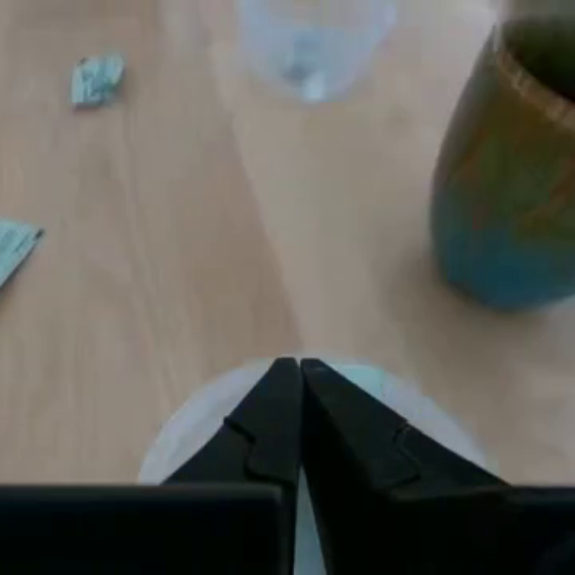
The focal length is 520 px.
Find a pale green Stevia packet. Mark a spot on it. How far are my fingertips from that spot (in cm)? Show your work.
Where the fingertips would meet: at (295, 380), depth ≈ 10.9 cm
Pale green Stevia packet: at (99, 71), depth ≈ 34.4 cm
Forward = object depth − fingertip depth = 34.4 − 10.9 = 23.5 cm
Right of the fingertips ≈ -10.7 cm
Down from the fingertips ≈ -16.5 cm
Total distance = √(forward² + right² + down²) = √(23.5² + (-10.7)² + (-16.5)²) = 30.6 cm
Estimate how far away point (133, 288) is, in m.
0.248
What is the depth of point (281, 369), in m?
0.099
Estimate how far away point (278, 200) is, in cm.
29.1
